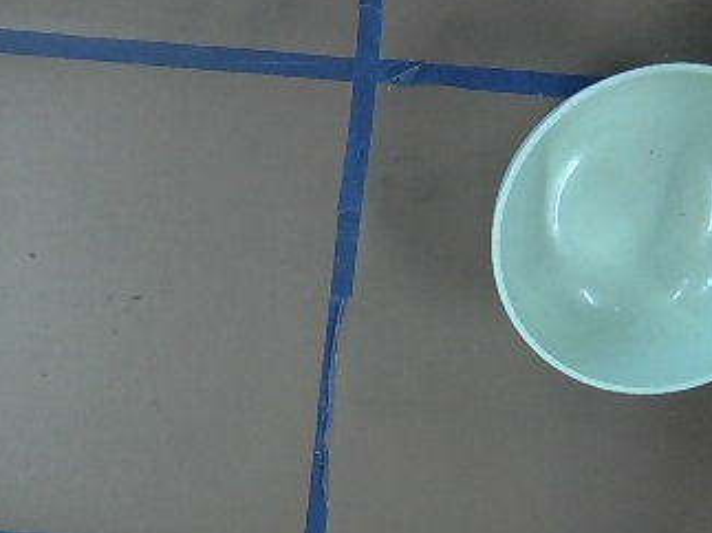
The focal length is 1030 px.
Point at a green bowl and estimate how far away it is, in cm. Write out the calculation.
Location: (662, 214)
Edge pixels: (661, 67), (661, 393)
Span in pixels = 393 - 67 = 326 px
Physical span ~ 13.3 cm
Distance from the camera = focal length * physical span / span in pixels = 1030 * 13.3 / 326 = 42.0 cm
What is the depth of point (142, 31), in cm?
43.5
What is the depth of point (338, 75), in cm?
44.2
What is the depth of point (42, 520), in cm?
50.2
